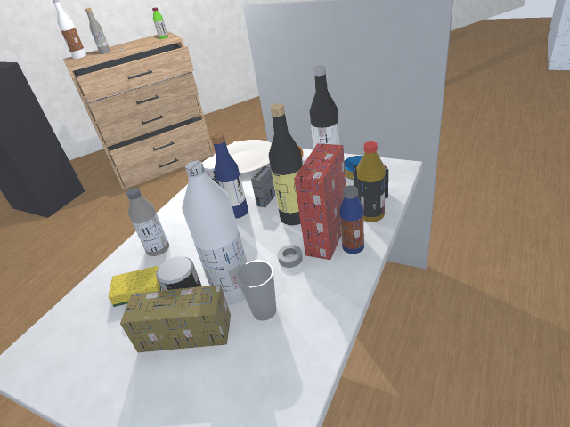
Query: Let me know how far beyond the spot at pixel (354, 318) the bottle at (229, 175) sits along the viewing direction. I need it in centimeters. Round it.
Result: 23 cm
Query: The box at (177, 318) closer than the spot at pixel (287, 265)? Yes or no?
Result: Yes
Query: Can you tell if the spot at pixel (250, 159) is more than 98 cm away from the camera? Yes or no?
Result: Yes
